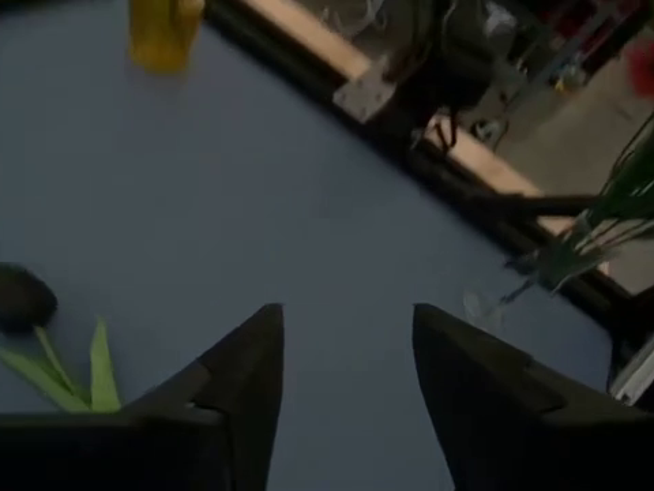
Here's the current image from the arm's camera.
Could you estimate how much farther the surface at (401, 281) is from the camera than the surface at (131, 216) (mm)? 89
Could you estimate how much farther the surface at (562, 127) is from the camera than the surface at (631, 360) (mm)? 2641
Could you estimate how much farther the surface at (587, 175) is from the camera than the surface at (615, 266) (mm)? 2264
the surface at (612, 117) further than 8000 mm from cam No
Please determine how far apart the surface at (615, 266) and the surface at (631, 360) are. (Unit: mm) 154
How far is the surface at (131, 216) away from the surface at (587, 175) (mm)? 3138
